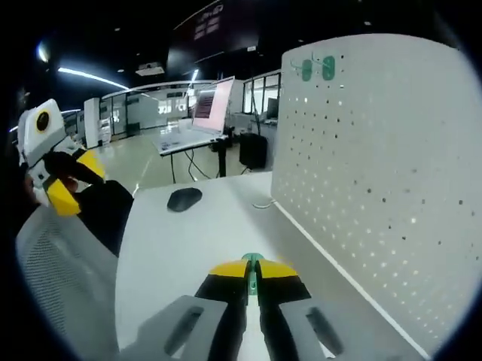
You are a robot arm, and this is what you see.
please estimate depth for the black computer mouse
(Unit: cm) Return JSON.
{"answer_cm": 37.2}
